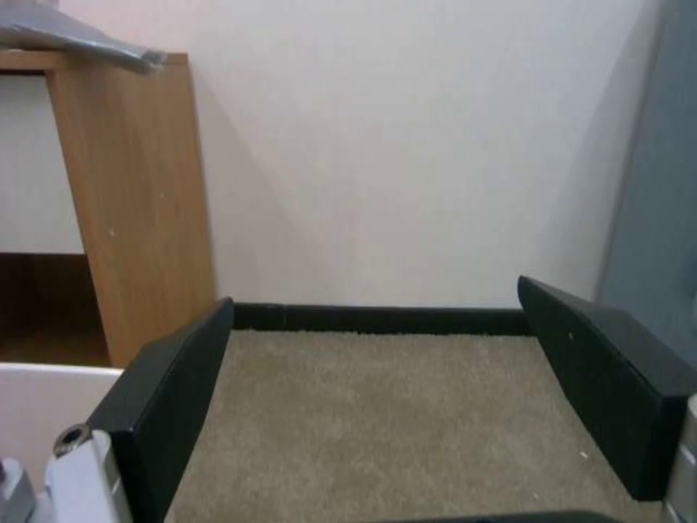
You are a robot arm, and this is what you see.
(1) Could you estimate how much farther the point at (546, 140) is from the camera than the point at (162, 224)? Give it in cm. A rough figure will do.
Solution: 13
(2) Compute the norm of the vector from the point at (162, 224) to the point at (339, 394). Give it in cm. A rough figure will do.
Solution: 38
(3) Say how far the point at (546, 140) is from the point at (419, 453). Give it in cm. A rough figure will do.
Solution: 50
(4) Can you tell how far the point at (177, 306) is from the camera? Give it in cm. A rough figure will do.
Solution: 60
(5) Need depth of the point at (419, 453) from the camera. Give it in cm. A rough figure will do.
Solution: 58
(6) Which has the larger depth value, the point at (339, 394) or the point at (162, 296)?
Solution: point at (339, 394)
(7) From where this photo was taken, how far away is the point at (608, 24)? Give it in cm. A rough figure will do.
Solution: 62
